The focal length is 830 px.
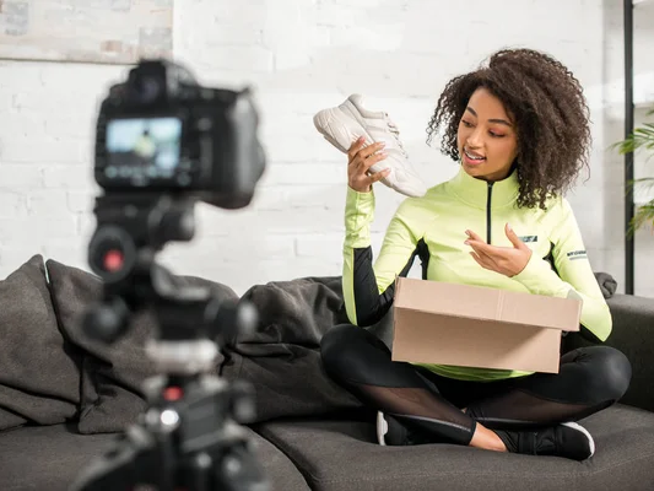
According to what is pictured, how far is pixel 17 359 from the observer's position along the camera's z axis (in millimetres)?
1877

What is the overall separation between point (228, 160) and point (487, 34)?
2338mm

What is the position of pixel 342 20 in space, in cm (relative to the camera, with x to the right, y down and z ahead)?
(5, -74, 274)

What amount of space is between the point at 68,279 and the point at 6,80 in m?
0.72

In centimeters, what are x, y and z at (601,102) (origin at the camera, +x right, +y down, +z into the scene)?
(103, -54, 312)

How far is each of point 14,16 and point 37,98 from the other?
0.77 ft

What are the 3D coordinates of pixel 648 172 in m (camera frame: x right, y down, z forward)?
(1.26, -0.29, 3.25)

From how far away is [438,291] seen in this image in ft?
5.41

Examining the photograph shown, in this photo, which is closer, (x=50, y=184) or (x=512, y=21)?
(x=50, y=184)

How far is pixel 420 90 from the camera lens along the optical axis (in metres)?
2.85

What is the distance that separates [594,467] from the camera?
1.74 m

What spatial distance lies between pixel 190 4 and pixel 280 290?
1.01m

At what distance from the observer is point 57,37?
2.41m

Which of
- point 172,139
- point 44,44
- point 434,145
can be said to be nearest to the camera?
point 172,139

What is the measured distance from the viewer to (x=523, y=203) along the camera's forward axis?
1.97 metres

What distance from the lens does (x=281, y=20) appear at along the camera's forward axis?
2.67 meters

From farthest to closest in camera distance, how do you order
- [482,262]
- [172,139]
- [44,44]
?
1. [44,44]
2. [482,262]
3. [172,139]

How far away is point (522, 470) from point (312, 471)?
1.41ft

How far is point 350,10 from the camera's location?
2.75 metres

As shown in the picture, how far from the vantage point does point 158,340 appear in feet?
2.64

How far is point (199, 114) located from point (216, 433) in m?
0.31

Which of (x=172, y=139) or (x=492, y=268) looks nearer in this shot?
(x=172, y=139)

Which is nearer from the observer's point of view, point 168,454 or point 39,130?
point 168,454
